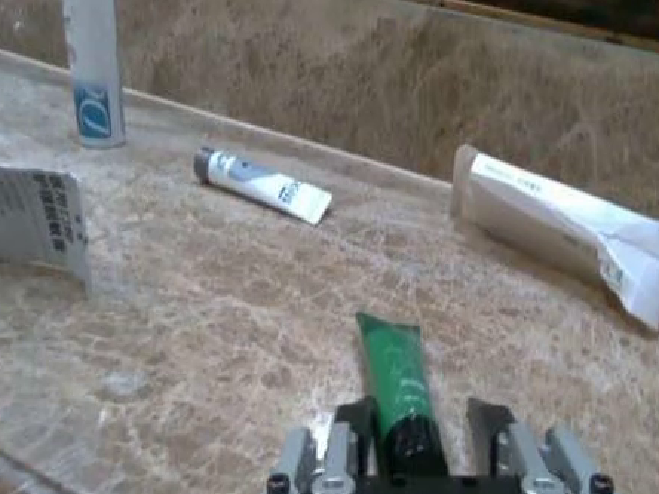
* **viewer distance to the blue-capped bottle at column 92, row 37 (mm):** 407
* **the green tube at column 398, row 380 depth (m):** 0.21
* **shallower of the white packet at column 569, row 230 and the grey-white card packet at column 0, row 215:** grey-white card packet
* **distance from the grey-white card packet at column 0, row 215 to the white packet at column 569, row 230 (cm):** 35
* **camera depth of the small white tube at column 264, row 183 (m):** 0.39
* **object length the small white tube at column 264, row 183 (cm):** 12
